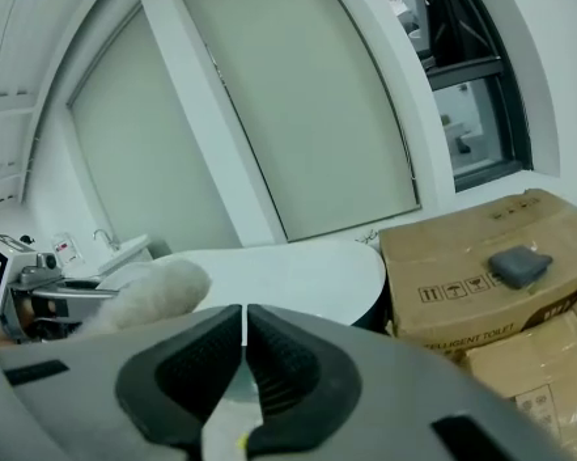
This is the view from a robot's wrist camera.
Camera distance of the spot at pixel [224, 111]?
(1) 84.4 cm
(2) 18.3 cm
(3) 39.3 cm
(1)
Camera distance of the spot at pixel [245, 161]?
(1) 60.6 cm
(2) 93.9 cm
(2)
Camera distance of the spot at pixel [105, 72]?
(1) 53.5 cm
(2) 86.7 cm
(2)
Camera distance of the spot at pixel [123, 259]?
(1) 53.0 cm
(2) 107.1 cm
(2)
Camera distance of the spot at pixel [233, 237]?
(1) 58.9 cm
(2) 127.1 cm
(2)
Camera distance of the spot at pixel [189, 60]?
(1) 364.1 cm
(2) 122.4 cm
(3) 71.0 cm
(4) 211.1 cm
(3)
